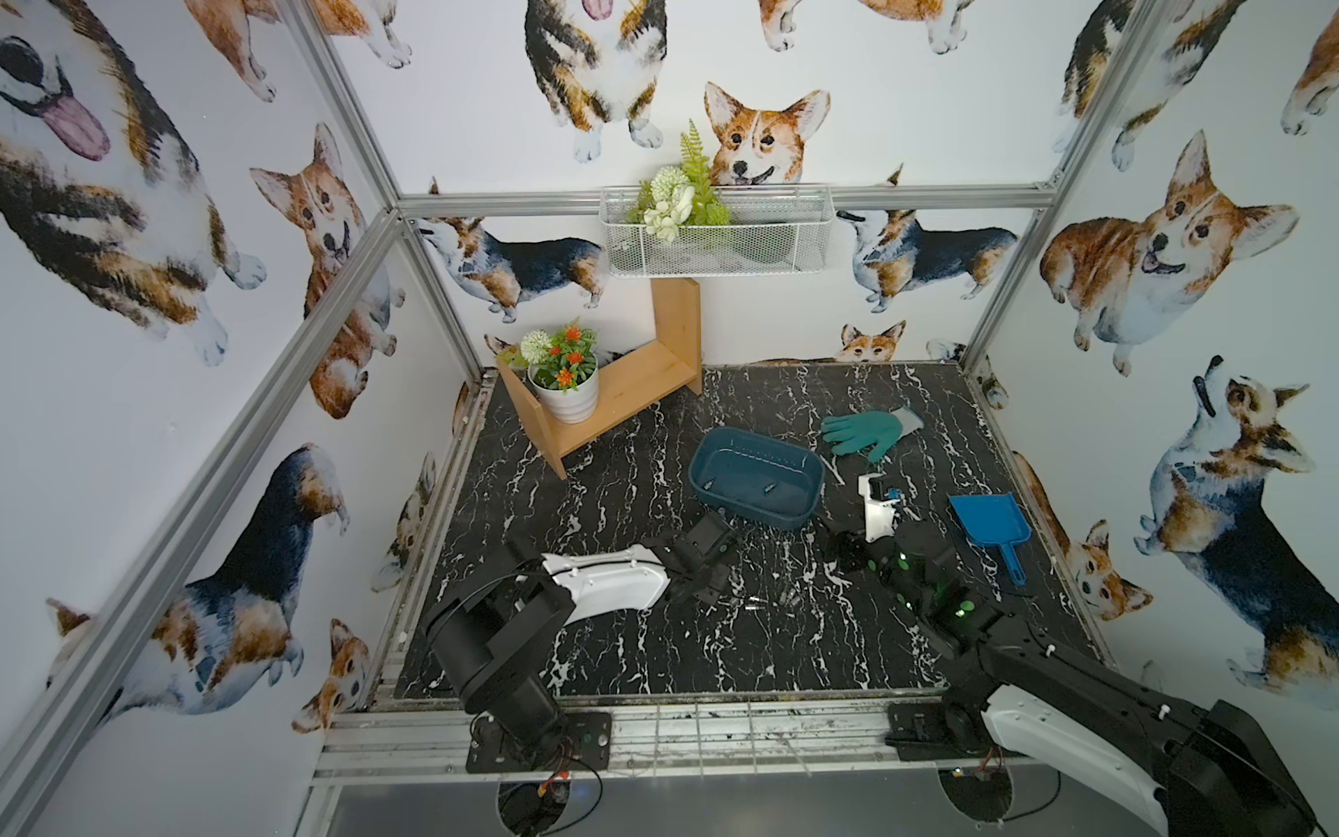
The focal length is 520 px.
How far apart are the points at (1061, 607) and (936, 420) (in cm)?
41.7
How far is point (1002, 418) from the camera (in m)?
1.18
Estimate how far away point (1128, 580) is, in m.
0.83
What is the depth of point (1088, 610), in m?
0.92
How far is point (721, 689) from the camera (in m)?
0.80
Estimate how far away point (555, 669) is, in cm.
82.1
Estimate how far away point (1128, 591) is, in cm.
83.6
